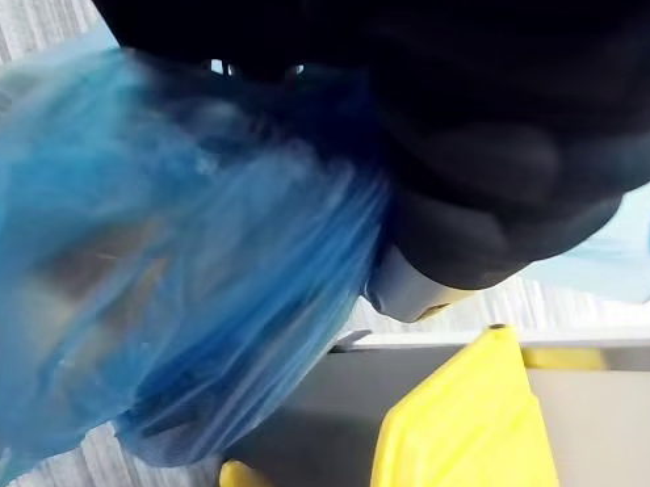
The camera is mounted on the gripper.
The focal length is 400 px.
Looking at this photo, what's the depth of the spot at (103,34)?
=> 8.0 centimetres.
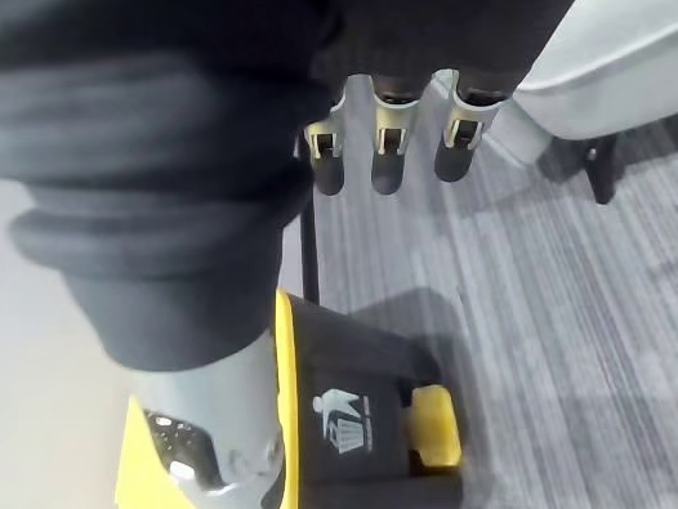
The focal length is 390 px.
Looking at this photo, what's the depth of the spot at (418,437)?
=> 62.4 centimetres.
